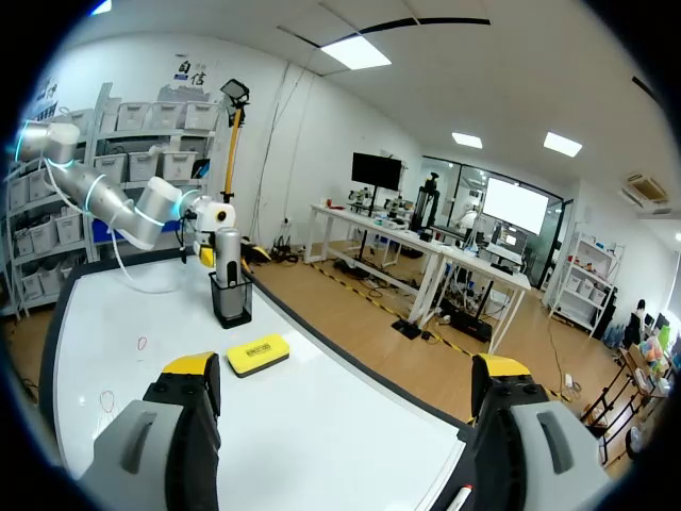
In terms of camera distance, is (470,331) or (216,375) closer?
(216,375)

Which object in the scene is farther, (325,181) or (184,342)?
(325,181)

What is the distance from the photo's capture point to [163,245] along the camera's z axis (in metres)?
1.447

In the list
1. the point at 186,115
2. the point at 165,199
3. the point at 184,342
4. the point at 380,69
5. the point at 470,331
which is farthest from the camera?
the point at 380,69

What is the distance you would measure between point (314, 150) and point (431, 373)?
9.896ft

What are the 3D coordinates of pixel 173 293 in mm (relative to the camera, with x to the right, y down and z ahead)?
(-438, 83, 444)

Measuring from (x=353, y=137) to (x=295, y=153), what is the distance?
1.223 metres

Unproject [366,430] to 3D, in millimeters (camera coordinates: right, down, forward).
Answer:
(30, 245, 255)

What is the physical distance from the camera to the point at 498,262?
1615 millimetres

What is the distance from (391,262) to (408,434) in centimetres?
323.2

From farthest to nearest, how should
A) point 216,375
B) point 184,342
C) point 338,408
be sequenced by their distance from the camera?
1. point 184,342
2. point 338,408
3. point 216,375

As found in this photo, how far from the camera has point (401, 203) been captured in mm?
2945

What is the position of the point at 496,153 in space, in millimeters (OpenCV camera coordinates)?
(3325, -2360, 3728)

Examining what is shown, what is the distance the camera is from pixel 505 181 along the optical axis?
5.042 ft

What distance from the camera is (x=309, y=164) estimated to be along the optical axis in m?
2.941

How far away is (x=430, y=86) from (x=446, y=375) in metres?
3.304

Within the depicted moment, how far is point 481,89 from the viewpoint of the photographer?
1773mm

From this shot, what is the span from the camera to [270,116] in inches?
87.50

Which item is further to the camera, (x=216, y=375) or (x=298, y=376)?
(x=298, y=376)

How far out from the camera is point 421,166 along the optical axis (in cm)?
542.7

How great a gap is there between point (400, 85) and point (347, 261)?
8.667 feet

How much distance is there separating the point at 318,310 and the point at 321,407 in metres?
1.650

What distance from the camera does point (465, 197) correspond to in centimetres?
484.5
